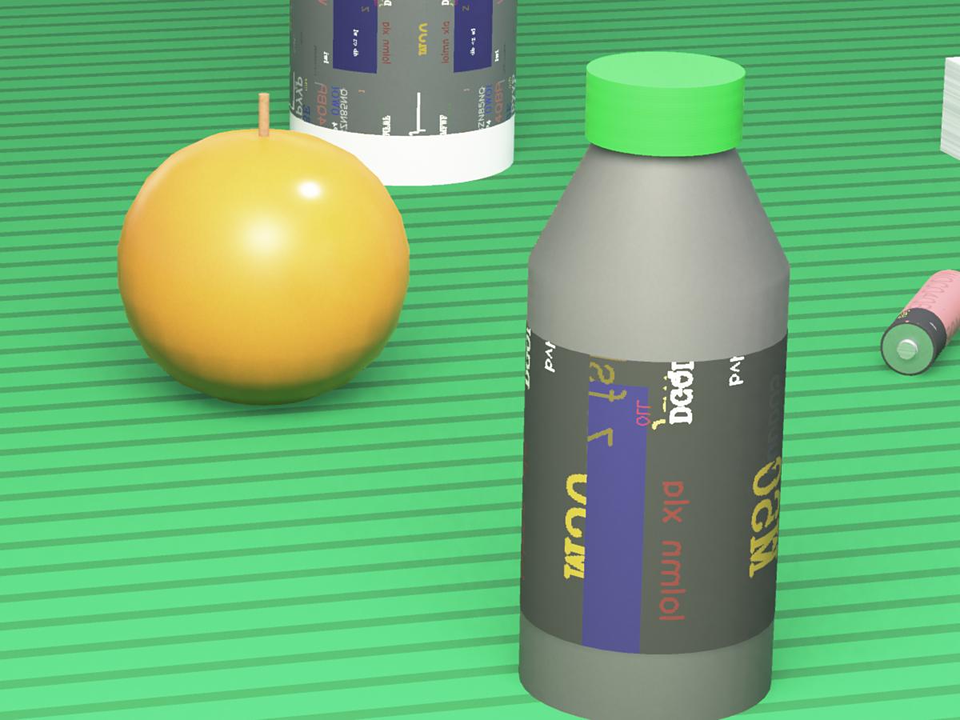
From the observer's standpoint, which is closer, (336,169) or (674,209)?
(674,209)

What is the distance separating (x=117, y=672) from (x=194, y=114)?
462mm

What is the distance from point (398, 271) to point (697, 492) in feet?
0.651

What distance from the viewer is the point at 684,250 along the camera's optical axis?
70.3cm

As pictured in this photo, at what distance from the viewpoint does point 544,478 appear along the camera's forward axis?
724mm

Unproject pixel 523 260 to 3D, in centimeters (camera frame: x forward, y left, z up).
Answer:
(103.6, -1.2, 2.7)

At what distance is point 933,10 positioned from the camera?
4.455ft

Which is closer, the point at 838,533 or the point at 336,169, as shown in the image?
the point at 838,533

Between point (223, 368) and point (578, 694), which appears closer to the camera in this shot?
point (578, 694)

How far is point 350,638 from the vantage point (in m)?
0.767

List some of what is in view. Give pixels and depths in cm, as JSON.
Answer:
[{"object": "bottle", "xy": [654, 408], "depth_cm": 70.7}]

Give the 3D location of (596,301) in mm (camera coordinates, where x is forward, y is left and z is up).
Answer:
(705, -22, 11)

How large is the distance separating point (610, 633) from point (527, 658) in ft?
0.081

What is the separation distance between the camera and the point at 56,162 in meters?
1.128

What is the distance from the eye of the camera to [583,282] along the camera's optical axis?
2.316 feet

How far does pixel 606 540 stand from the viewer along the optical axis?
2.352ft

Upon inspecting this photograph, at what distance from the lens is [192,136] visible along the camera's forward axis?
116.2 centimetres

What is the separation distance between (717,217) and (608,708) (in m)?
0.098
